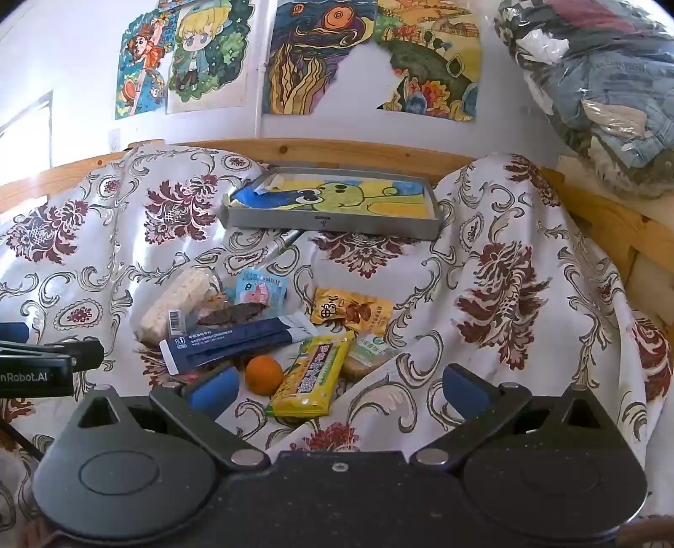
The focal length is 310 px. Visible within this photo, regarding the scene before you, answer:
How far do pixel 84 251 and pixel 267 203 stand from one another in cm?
36.2

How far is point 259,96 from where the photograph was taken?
0.685 metres

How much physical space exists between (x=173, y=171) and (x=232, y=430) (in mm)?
533

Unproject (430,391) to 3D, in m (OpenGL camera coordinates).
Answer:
(0.082, -0.092, -0.269)

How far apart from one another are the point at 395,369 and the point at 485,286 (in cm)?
17.5

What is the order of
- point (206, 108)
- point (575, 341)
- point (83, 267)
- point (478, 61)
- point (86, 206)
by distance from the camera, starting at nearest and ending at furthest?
1. point (575, 341)
2. point (83, 267)
3. point (86, 206)
4. point (478, 61)
5. point (206, 108)

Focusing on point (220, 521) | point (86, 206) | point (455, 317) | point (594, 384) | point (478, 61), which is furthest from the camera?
point (478, 61)

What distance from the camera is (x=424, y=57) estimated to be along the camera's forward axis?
1.934 feet

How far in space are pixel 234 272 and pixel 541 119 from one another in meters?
0.804

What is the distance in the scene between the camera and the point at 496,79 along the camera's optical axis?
0.581m

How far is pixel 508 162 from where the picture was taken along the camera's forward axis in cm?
49.5

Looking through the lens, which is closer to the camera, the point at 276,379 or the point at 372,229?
the point at 276,379

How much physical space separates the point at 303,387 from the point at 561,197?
66.7 cm

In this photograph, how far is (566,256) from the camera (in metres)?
0.327

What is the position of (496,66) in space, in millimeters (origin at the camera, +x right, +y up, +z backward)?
(386, 555, -565)

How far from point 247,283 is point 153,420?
1.115ft

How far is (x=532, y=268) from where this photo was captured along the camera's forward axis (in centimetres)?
32.5

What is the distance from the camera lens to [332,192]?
0.648 metres

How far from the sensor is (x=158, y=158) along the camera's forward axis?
548mm

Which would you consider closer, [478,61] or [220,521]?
[220,521]

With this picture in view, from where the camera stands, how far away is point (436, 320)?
0.370 m

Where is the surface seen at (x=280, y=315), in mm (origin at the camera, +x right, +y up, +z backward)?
(-77, -32, -394)

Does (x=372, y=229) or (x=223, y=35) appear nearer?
(x=372, y=229)
